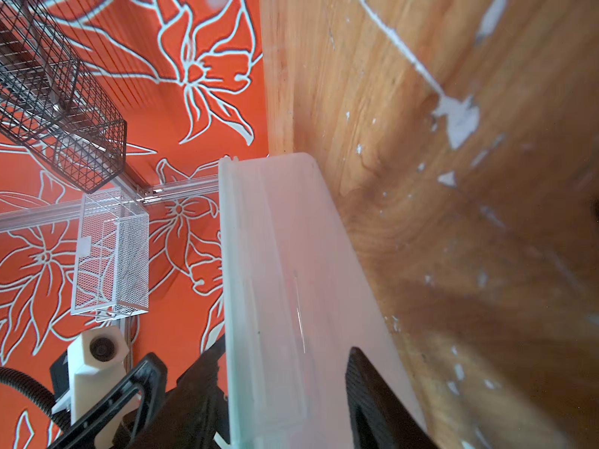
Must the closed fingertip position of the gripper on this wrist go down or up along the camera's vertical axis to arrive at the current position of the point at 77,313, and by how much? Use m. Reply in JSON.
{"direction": "down", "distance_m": 0.106}

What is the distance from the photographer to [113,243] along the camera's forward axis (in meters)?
0.565

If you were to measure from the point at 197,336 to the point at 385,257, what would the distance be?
60.8 cm

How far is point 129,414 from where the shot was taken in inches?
5.61

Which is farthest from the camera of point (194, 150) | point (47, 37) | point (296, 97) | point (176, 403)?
point (194, 150)

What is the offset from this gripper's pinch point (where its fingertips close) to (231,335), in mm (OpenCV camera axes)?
(-26, -1, 19)

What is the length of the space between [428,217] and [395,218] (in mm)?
19

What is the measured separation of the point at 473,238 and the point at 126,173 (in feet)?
2.443

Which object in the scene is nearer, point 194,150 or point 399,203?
point 399,203

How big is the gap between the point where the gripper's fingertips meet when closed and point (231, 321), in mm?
35

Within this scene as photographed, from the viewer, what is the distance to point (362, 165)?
0.390 ft

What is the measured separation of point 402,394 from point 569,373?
0.251ft

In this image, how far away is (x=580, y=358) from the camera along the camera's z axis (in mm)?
48

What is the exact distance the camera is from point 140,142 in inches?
21.54

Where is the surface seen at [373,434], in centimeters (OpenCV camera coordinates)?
(2.1, 5.7, 7.6)

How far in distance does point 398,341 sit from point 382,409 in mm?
52

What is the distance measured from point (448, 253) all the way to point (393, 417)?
4.3 cm

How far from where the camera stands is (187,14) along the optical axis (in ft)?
1.194

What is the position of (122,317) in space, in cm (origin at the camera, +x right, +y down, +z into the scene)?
(-41.6, 20.3, 56.8)

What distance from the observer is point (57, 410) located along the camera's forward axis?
18.2 cm

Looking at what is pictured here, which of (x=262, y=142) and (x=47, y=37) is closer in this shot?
(x=47, y=37)

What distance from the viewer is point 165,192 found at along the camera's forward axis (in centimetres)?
69.8

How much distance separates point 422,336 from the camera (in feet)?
0.313

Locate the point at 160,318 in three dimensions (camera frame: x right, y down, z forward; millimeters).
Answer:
(-345, 215, 601)

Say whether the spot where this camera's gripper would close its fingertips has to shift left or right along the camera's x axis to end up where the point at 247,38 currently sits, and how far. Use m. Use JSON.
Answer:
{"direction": "left", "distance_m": 0.083}

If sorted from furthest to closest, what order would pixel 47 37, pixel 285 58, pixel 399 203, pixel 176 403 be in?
1. pixel 47 37
2. pixel 285 58
3. pixel 399 203
4. pixel 176 403
